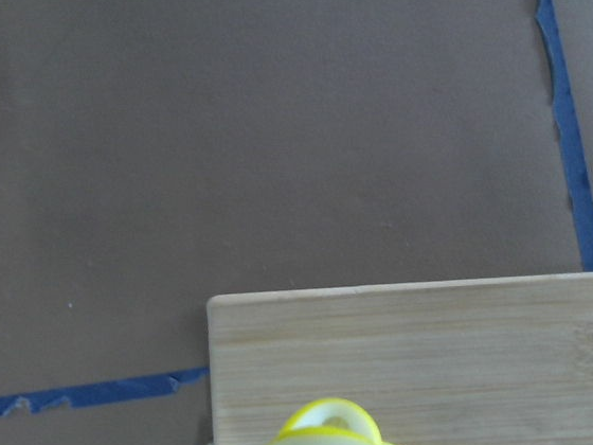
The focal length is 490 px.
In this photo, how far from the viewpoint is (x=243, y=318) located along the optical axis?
20.7cm

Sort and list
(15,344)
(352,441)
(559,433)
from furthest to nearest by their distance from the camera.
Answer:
(15,344)
(559,433)
(352,441)

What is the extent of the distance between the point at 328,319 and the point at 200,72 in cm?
13.3

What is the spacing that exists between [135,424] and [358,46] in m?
0.207

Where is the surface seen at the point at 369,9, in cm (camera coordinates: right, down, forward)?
(3.5, -10.3, 24.0)

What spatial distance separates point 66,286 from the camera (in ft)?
0.754

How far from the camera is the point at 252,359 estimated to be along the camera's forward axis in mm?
205

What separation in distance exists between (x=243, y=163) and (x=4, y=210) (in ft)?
0.389

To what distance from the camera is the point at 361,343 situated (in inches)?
8.06

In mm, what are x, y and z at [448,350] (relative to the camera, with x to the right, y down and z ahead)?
(63, 53, 204)

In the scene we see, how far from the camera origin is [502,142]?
0.761 feet

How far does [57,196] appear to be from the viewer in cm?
23.4

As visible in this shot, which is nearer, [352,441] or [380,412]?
[352,441]

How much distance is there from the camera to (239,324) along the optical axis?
207 millimetres

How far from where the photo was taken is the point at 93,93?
239 millimetres

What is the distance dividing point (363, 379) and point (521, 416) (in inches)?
2.56

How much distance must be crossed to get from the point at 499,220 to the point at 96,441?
211mm

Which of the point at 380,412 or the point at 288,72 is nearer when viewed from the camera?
the point at 380,412

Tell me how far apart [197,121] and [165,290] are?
0.083 m

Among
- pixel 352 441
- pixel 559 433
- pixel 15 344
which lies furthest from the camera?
pixel 15 344

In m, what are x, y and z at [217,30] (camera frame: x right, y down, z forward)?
(-0.039, -0.095, 0.241)

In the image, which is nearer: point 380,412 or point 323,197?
point 380,412

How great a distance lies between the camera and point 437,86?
9.27 inches
